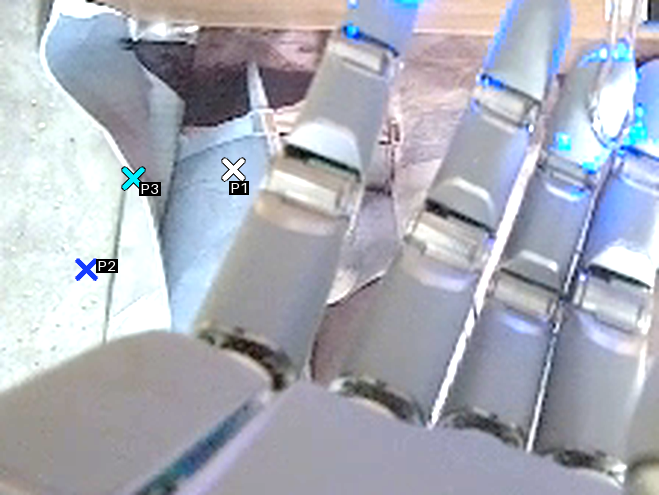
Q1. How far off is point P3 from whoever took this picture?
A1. Close to 0.811 meters.

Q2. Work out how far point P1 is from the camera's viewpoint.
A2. Point P1 sits about 0.845 meters away.

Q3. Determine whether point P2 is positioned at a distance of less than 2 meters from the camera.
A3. yes

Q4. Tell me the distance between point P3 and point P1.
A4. Roughly 0.102 meters in a straight line.

